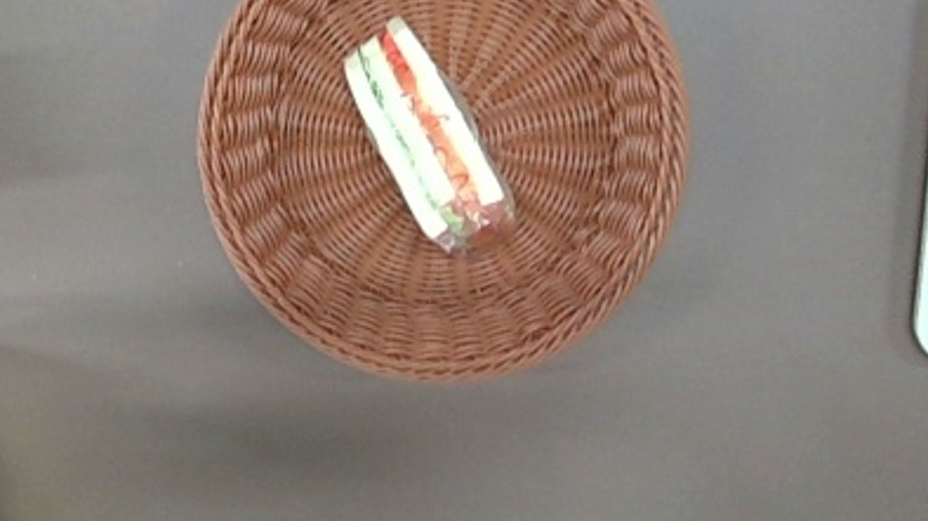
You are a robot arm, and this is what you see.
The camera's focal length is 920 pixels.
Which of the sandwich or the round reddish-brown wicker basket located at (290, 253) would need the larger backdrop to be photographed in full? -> the round reddish-brown wicker basket
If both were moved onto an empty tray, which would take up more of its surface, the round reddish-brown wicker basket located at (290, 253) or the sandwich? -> the round reddish-brown wicker basket
